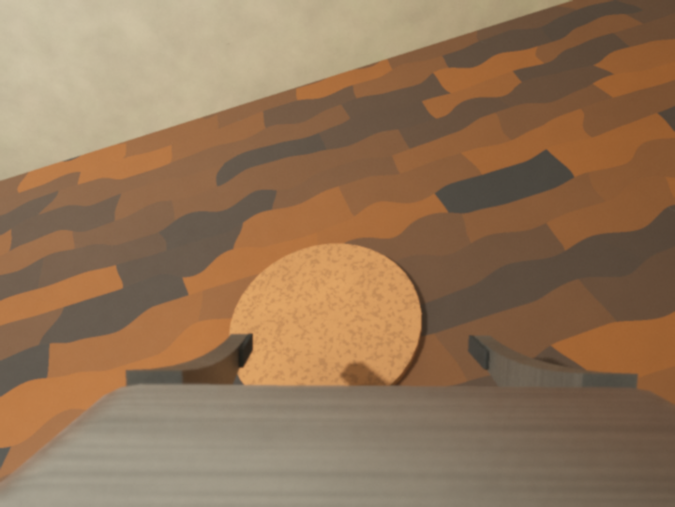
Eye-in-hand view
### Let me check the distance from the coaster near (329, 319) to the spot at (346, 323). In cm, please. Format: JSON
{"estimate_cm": 0.9}

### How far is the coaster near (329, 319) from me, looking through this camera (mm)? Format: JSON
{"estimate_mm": 215}

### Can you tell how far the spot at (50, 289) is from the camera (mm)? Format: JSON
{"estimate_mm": 266}

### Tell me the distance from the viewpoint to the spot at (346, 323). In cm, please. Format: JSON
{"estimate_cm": 21.2}

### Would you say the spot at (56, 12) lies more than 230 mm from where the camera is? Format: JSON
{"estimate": true}

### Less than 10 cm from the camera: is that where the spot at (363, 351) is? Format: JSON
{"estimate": false}

